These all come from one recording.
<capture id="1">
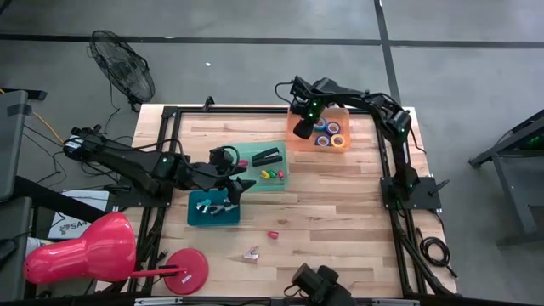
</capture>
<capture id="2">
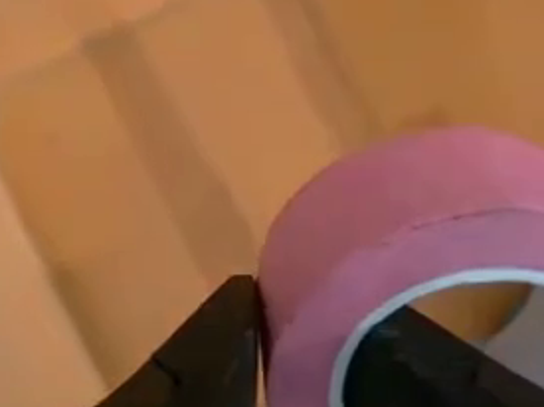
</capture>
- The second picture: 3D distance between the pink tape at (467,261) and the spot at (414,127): 3 inches
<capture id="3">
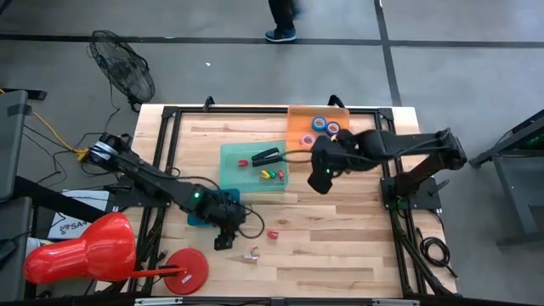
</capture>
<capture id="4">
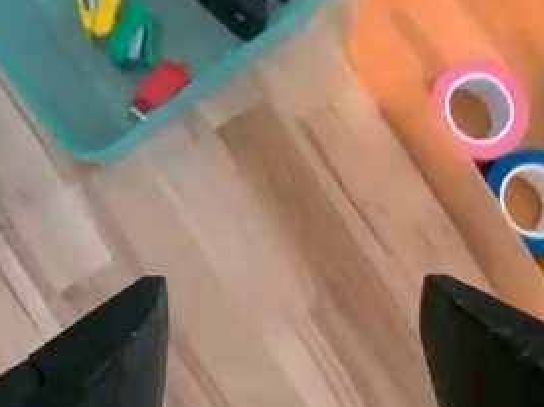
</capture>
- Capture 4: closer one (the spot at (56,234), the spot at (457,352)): The spot at (457,352)
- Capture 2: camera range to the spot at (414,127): 6 inches
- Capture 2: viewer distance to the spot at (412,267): 3 inches
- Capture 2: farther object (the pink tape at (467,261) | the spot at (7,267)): The spot at (7,267)
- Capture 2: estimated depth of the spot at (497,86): 6 inches
